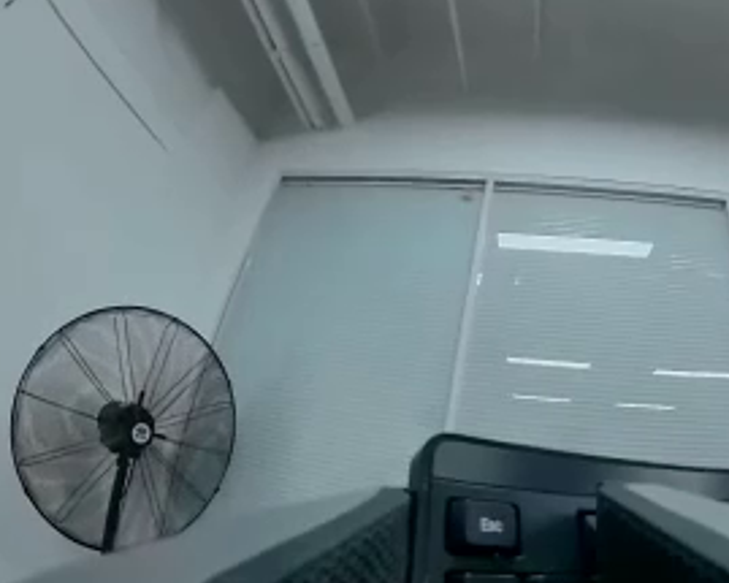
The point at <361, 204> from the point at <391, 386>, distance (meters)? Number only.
0.638
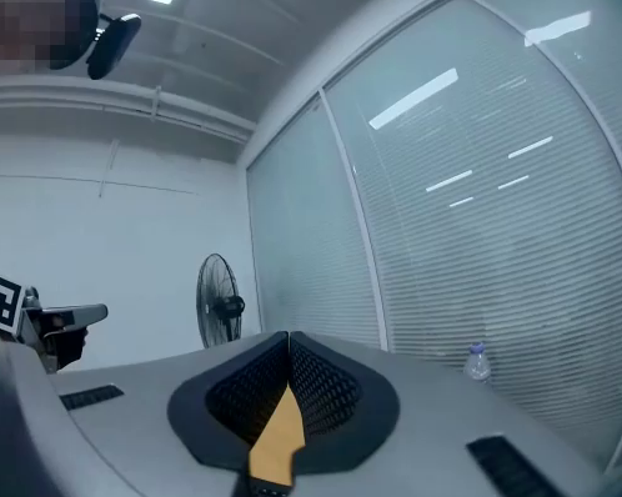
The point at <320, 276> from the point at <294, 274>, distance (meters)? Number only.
0.220
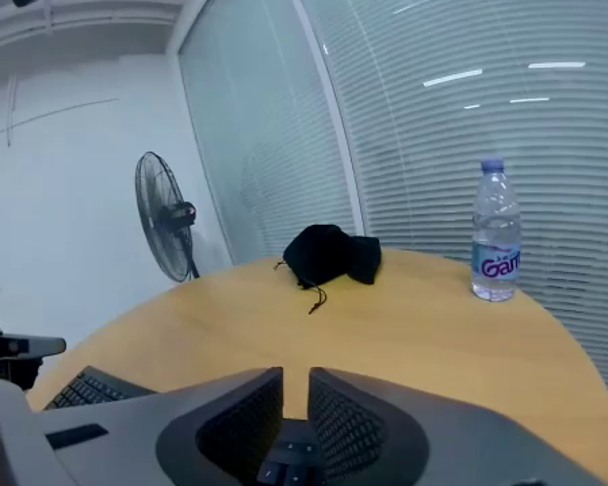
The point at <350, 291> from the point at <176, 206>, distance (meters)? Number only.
1.091
